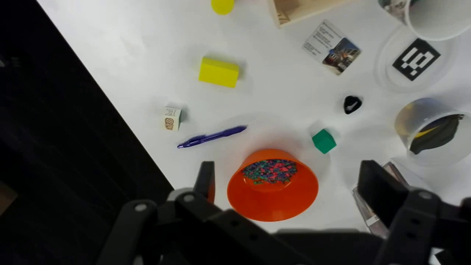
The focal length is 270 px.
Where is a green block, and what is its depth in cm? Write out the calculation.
Location: (322, 139)
Endpoints: (317, 133), (330, 150)
Size in pixels = √((330 - 317)² + (150 - 133)²) = 21 px
Actual size ≈ 3.8 cm
Distance from the camera = focal length × actual size / size in pixels = 270 × 3.8 / 21 = 48.9 cm
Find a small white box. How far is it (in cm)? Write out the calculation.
Location: (170, 117)
Endpoints: (169, 130), (172, 107)
Size in pixels = √((172 - 169)² + (130 - 107)²) = 23 px
Actual size ≈ 3.9 cm
Distance from the camera = focal length × actual size / size in pixels = 270 × 3.9 / 23 = 45.8 cm
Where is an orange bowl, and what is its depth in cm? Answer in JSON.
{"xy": [265, 204], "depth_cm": 58.2}
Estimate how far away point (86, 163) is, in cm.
145.3
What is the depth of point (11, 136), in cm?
134.8
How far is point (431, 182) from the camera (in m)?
0.59
